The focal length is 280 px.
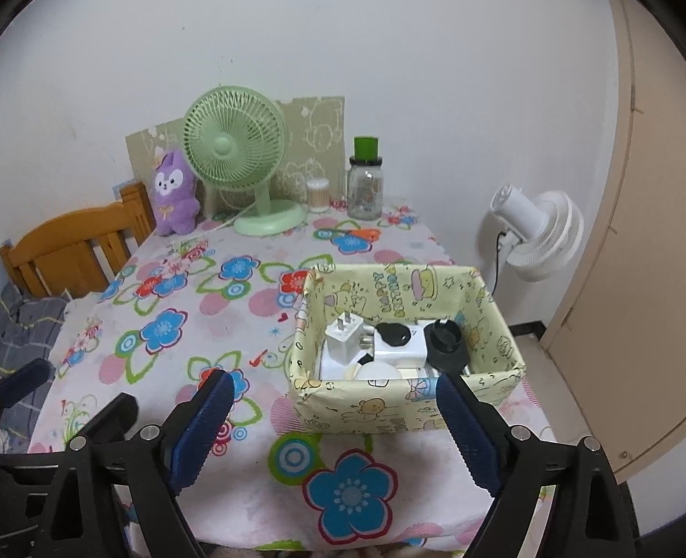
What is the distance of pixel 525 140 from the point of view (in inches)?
26.23

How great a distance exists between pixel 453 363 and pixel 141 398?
377 millimetres

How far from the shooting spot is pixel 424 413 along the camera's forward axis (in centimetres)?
21.1

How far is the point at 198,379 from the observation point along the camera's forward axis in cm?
29.7

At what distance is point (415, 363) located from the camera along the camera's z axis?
28.0 cm

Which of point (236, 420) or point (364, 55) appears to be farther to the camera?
point (364, 55)

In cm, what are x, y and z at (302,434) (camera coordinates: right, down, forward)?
(-4.0, 15.4, 24.9)

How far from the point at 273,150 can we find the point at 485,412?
0.501 m

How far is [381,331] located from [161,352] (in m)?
0.299

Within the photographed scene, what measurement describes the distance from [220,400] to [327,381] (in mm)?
108

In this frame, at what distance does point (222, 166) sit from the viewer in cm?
45.8

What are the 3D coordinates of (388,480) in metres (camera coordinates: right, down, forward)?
(0.043, 0.183, 0.208)

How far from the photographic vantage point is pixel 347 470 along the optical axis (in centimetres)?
21.8

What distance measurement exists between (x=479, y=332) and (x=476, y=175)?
0.640m

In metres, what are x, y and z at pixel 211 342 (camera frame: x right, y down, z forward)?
(-0.177, 0.084, 0.346)

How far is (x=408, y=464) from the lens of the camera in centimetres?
22.1

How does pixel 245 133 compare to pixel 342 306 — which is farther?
pixel 245 133

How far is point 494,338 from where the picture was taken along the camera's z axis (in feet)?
0.790

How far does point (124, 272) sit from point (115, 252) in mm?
307

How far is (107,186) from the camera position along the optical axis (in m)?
0.591

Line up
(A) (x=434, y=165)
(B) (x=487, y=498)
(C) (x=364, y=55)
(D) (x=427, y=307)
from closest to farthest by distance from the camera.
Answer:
(B) (x=487, y=498) → (D) (x=427, y=307) → (C) (x=364, y=55) → (A) (x=434, y=165)

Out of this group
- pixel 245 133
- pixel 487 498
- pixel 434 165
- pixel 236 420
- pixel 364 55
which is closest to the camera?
pixel 487 498

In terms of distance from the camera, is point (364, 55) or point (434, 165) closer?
point (364, 55)
